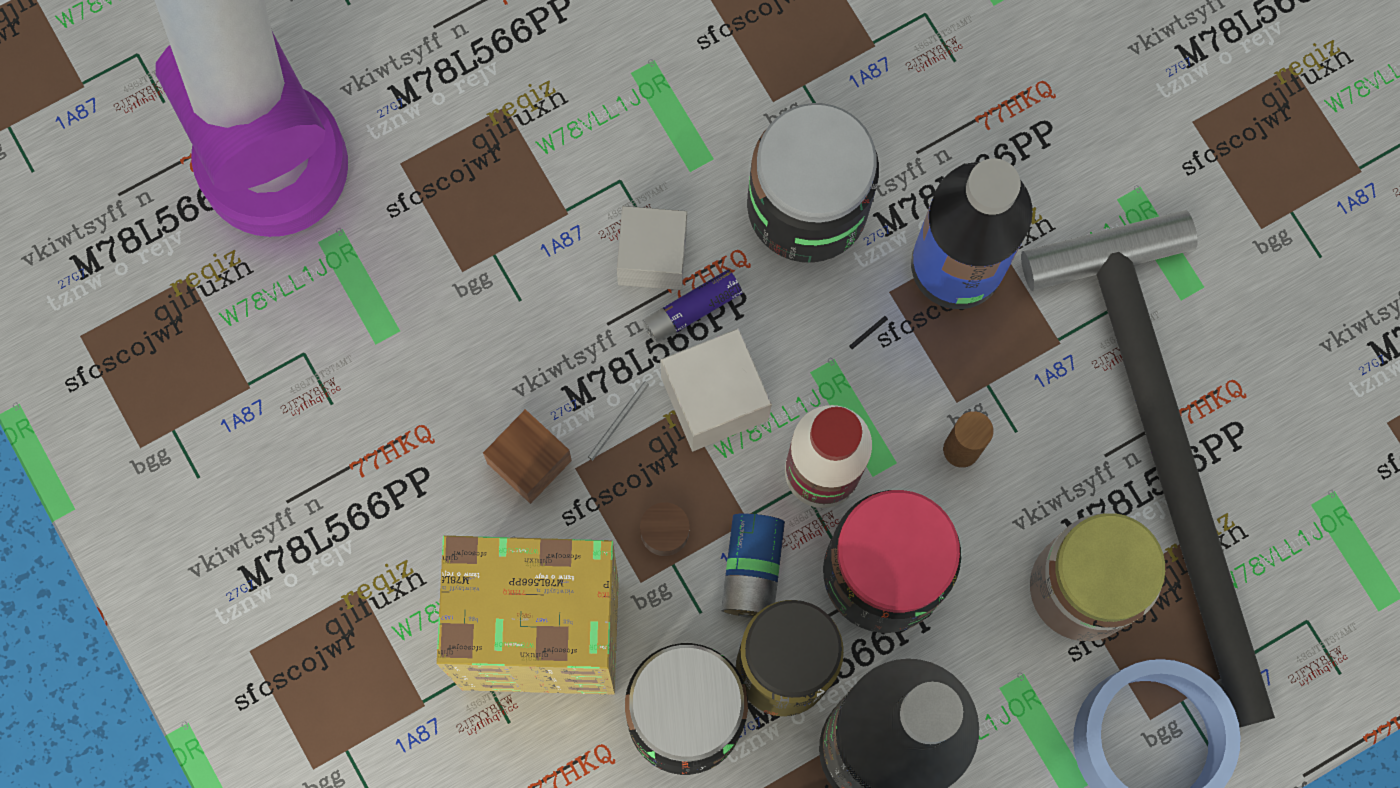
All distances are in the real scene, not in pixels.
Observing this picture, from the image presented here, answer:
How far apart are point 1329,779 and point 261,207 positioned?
1.381m

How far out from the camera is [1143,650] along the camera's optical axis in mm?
1491

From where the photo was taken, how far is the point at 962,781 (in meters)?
1.473

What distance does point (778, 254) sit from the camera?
153.5 centimetres

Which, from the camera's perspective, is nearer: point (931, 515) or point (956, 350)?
point (931, 515)

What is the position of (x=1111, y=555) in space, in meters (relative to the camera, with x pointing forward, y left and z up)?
(1.401, -0.244, -0.096)

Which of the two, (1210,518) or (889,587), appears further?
(1210,518)

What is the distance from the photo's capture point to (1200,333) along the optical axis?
1535 millimetres

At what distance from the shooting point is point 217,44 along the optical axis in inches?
49.83

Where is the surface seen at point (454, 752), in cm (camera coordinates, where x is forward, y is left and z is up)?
(147.2, 15.3, -22.3)

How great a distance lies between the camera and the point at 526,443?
1474 millimetres

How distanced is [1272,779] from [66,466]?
0.785 m

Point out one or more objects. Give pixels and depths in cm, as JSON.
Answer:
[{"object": "hammer", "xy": [1164, 428], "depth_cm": 149.5}]

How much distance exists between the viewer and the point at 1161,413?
149.7 cm

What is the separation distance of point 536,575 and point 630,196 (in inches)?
12.82

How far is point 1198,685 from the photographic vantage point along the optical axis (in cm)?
143.9

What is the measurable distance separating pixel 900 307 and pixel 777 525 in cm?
17.1
